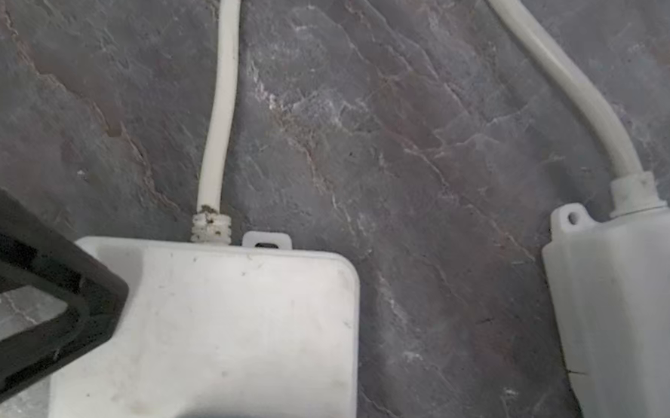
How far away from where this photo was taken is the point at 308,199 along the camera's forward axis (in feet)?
0.550

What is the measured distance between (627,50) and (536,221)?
0.221ft

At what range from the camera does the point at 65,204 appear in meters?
0.146

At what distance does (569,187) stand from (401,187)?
57 mm

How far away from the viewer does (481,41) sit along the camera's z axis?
7.73 inches

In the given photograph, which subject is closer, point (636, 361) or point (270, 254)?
point (270, 254)

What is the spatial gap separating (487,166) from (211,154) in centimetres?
9.2

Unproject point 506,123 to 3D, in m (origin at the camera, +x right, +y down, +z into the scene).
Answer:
(0.054, -0.025, 0.192)

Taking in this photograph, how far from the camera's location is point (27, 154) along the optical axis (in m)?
0.146

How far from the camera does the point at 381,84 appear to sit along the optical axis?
0.601ft

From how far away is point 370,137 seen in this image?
7.01 inches

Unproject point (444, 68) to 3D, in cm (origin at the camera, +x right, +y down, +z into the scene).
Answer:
(3.4, -4.3, 19.0)

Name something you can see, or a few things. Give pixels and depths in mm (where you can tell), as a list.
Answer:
- strip [216,317]: 122 mm
- cable [227,82]

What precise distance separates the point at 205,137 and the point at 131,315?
0.066 m

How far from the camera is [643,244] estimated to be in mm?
161

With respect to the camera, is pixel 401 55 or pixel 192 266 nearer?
pixel 192 266

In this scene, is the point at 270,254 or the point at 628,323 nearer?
the point at 270,254

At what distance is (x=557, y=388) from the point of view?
0.578 ft
